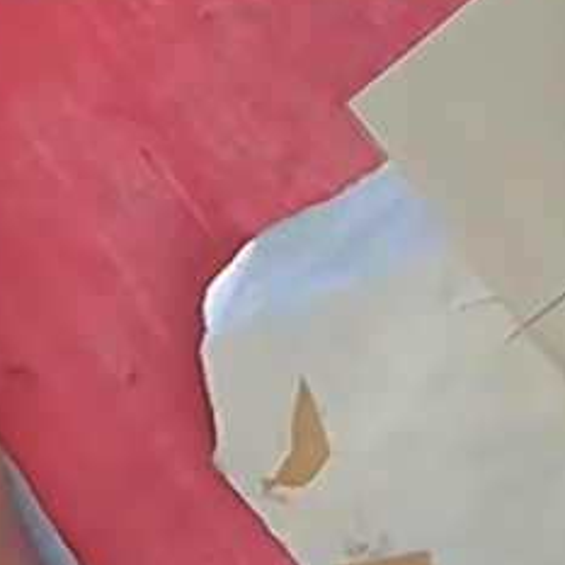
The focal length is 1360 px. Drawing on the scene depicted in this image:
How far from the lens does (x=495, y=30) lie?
26.8 cm

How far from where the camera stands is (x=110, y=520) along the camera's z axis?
0.833 ft

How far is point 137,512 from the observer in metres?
0.25

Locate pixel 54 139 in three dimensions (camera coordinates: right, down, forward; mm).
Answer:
(-44, -28, 266)

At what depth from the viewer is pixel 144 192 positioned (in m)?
0.26

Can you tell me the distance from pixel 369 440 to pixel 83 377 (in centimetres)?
5.5

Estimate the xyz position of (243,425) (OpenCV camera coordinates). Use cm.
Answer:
(-0.7, 2.6, 25.1)

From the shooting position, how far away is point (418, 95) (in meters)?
0.27

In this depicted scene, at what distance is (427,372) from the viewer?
0.837 feet

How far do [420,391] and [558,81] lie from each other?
0.221ft

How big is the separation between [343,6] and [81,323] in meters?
0.08

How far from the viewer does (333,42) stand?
26.8 centimetres

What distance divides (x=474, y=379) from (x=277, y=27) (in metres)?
0.08

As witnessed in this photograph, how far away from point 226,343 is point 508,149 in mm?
66

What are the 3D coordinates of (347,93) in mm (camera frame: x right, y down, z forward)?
(13, -37, 266)

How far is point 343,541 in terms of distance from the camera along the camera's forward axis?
0.25 m

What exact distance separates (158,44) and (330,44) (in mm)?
34

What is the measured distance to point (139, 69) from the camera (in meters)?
0.27
